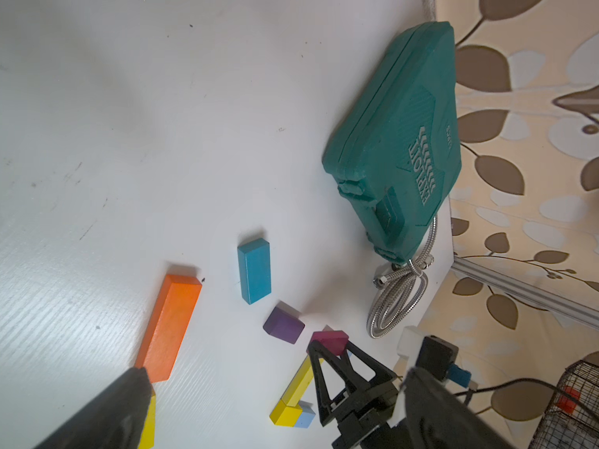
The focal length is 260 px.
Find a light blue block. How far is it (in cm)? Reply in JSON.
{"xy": [255, 251], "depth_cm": 25.3}
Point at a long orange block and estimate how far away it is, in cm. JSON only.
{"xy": [177, 297], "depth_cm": 21.4}
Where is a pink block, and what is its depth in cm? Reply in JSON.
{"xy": [333, 339], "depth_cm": 36.0}
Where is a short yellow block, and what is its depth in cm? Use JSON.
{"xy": [286, 414], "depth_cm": 40.2}
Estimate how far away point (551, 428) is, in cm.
53.2
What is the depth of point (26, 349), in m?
0.170
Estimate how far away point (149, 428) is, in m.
0.244
